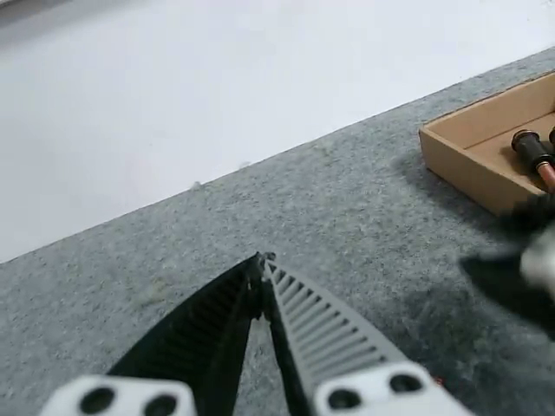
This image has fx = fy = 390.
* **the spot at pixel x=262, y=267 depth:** 12.7 cm.
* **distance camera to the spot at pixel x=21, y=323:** 35.5 cm.
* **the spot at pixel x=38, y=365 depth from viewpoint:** 30.5 cm.
